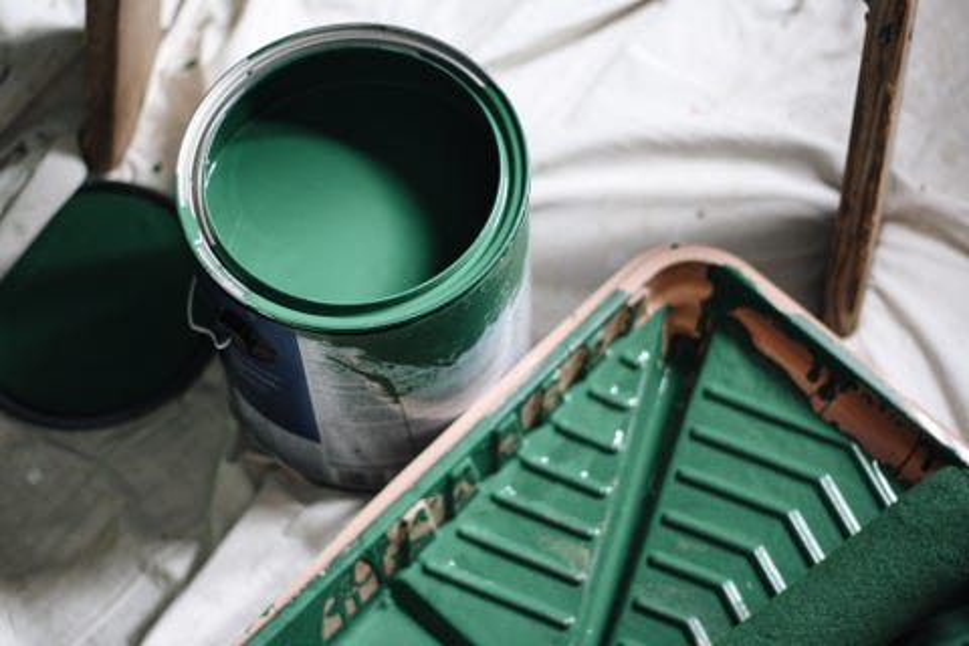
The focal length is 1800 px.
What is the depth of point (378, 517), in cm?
90.8
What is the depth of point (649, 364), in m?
0.990
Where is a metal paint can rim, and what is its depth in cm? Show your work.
Location: (394, 303)
Opposite edges: (176, 186), (527, 174)
Span in pixels = sqrt((527 - 176)^2 + (186 - 174)^2) = 351 px
Physical span ≈ 16.9 cm
Depth = focal length * physical span / span in pixels = 1800 * 16.9 / 351 = 86.7 cm
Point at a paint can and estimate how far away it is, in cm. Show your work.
Location: (356, 243)
Opposite edges: (352, 25), (360, 485)
Span in pixels = sqrt((360 - 352)^2 + (485 - 25)^2) = 460 px
Physical span ≈ 22.9 cm
Depth = focal length * physical span / span in pixels = 1800 * 22.9 / 460 = 89.6 cm
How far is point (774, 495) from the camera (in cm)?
95.1
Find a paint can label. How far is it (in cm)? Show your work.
Location: (360, 396)
Opposite edges: (239, 408), (513, 364)
Span in pixels = sqrt((513 - 239)^2 + (408 - 364)^2) = 278 px
Physical span ≈ 14.2 cm
Depth = focal length * physical span / span in pixels = 1800 * 14.2 / 278 = 91.9 cm
